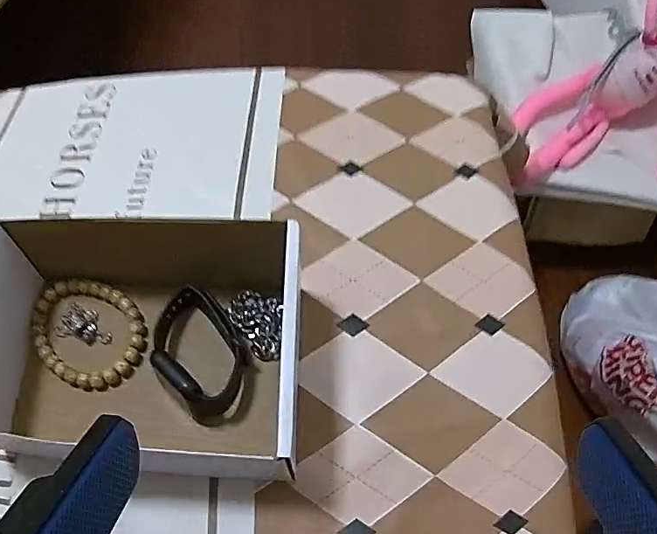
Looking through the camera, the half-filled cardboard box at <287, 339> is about 23.7 cm away.
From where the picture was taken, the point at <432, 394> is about 29.7 cm away.
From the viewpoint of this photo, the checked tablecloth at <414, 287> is 33.3 cm away.
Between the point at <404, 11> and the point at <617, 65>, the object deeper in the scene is the point at <404, 11>.
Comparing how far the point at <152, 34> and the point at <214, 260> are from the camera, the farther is the point at <152, 34>.
